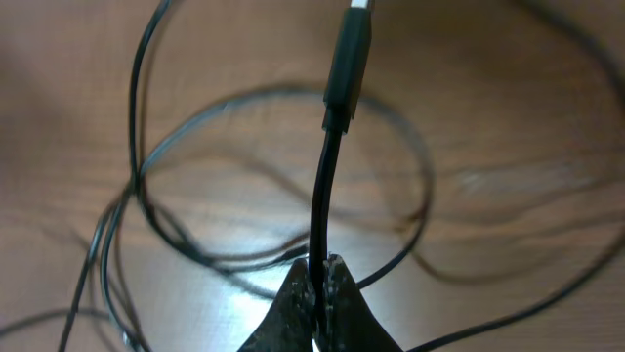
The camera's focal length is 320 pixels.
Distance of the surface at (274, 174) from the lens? That's 8.7 in.
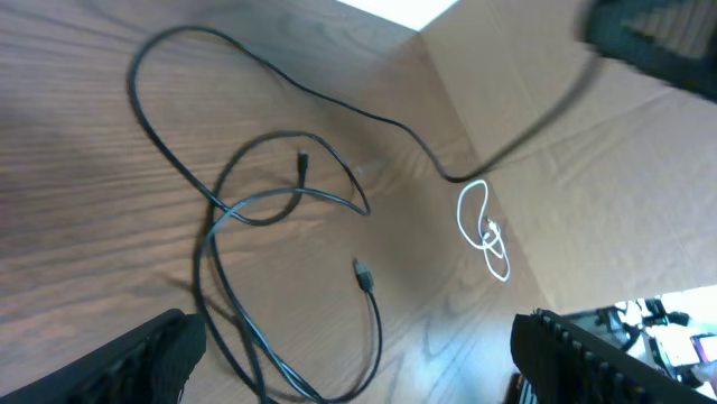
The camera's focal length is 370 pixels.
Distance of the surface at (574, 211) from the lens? That's 33.6 in.
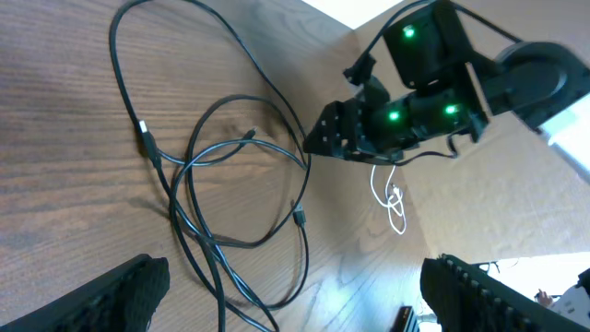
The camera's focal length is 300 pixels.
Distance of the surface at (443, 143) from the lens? That's 35.0 in.
